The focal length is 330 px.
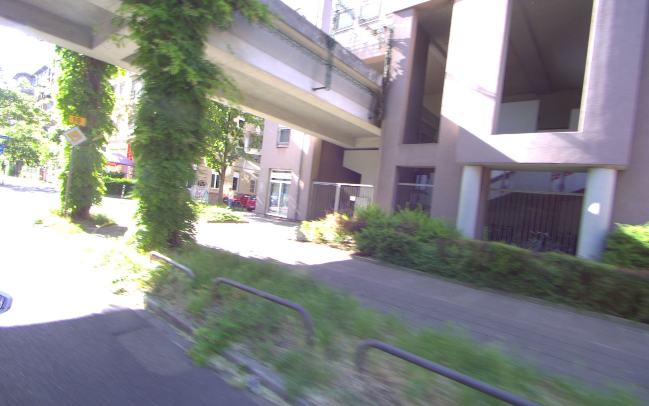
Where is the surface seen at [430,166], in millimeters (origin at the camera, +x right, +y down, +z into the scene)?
(3533, -1487, 11313)

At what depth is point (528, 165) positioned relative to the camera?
355 inches

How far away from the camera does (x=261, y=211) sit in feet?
65.3

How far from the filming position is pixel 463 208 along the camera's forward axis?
32.4ft

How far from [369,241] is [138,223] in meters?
5.07

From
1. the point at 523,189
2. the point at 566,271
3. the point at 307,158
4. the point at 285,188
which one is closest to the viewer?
the point at 566,271

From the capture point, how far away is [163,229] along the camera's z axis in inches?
244

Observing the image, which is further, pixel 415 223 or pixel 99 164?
pixel 99 164

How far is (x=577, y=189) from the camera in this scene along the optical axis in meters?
10.5

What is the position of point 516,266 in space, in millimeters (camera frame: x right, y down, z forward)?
(3418, 931, 5992)

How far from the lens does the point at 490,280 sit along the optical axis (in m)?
6.32

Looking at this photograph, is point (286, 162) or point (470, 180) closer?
point (470, 180)

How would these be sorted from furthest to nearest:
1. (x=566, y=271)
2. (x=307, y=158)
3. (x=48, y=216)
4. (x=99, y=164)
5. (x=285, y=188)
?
(x=285, y=188) → (x=307, y=158) → (x=99, y=164) → (x=48, y=216) → (x=566, y=271)

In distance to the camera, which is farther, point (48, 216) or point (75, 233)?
point (48, 216)

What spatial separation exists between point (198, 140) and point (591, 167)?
9.22 meters

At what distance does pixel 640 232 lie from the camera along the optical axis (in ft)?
23.3

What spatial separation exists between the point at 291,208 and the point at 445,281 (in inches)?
489

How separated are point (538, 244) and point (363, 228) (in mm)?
5419

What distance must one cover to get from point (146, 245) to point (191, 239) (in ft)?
2.66

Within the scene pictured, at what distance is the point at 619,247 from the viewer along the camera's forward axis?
733 centimetres

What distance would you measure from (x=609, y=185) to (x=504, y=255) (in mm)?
4070

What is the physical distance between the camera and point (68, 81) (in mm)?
9307

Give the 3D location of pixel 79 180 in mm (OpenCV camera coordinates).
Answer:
(-7148, -894, 9673)
